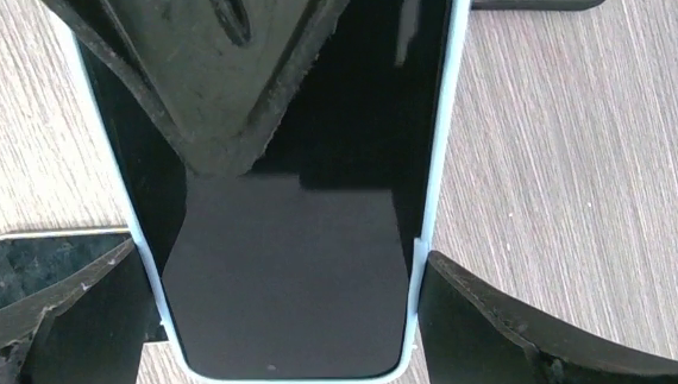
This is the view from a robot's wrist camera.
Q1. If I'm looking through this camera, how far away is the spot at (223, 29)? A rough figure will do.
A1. 8 cm

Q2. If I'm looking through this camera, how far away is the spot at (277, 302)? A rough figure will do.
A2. 14 cm

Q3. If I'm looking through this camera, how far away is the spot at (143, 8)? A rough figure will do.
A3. 8 cm

